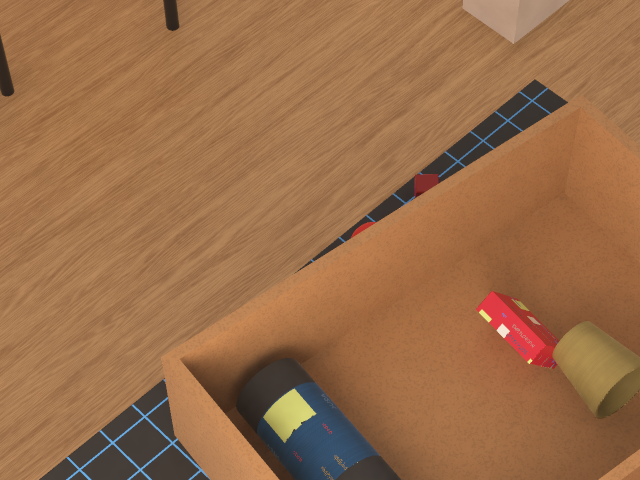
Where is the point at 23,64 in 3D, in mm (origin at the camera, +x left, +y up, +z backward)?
(624, 369, -3352)

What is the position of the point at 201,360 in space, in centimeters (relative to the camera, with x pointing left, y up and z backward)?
(12.7, -13.0, -171.4)

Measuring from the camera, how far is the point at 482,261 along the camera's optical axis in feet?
6.414

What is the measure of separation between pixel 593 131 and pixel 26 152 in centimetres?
161.4

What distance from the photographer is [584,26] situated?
3.401m

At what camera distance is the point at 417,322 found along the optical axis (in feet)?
6.246

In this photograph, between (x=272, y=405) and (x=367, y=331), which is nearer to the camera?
(x=272, y=405)

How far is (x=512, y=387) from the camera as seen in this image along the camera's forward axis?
6.070 ft

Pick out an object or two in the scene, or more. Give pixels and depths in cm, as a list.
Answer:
- cup (598,368): 177.6 cm

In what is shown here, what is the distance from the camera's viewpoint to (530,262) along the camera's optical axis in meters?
1.953

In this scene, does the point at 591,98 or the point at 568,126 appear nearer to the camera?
the point at 568,126

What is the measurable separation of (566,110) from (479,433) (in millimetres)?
393

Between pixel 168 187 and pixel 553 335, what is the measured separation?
1428mm

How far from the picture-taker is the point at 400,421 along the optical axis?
5.989 ft

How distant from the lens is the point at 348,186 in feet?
10.351

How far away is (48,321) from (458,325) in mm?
1268

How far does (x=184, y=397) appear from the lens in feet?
5.544

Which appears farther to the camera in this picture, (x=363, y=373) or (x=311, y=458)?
(x=363, y=373)
